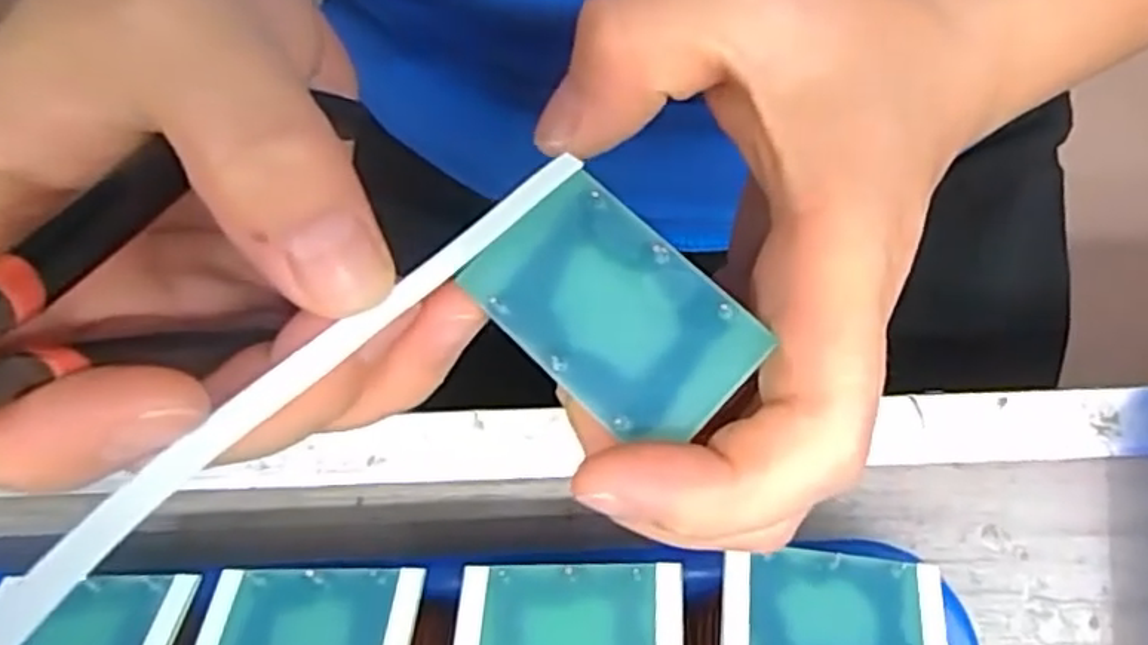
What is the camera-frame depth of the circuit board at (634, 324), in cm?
14.4
